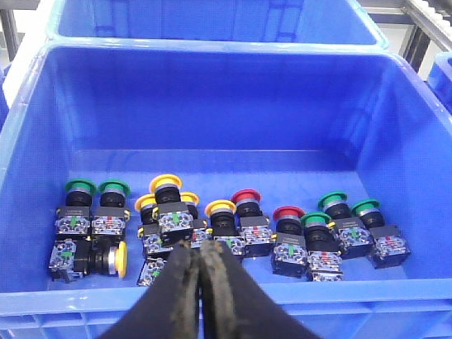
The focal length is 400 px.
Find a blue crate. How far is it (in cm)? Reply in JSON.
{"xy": [275, 21], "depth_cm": 77.7}
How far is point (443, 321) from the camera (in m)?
0.31
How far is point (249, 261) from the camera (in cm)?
46.5
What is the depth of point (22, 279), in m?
0.35
